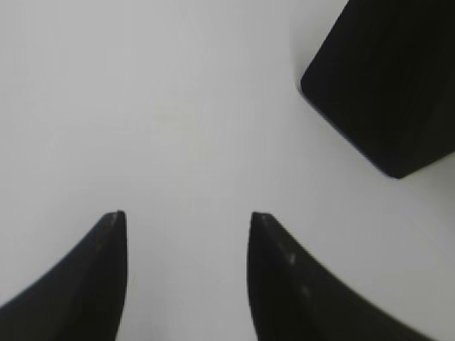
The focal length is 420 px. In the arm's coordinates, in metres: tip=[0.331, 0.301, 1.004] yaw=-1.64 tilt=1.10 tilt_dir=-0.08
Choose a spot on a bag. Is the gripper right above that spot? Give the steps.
Bag: at (386, 67)
Spot straight below the gripper: below the picture
Offset right in the picture ~ 0.189 m
Offset up in the picture ~ 0.253 m
Picture right, in the arm's axes = (cos(yaw), sin(yaw)) = (cos(-1.64), sin(-1.64)) = (-0.069, -0.998)
Picture up, in the arm's axes = (-sin(yaw), cos(yaw)) = (0.998, -0.069)
Move = offset right * picture right + offset up * picture up = 0.189 * (-0.069, -0.998) + 0.253 * (0.998, -0.069) = (0.239, -0.206) m
New position = tip + move = (0.331, 0.301) + (0.239, -0.206) = (0.570, 0.095) m
Length of the move = sqrt(0.239**2 + (-0.206)**2) = 0.316 m
Lined up (within 0.02 m)? 0.316 >= 0.02, so no
